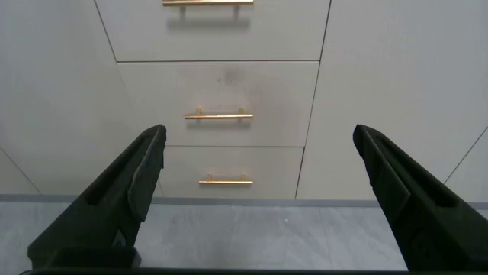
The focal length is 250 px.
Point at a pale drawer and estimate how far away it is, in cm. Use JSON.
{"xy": [270, 30], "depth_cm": 46.8}
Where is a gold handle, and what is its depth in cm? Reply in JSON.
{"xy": [241, 114], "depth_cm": 57.8}
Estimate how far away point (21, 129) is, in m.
0.64
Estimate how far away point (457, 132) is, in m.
0.62
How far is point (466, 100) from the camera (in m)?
0.56
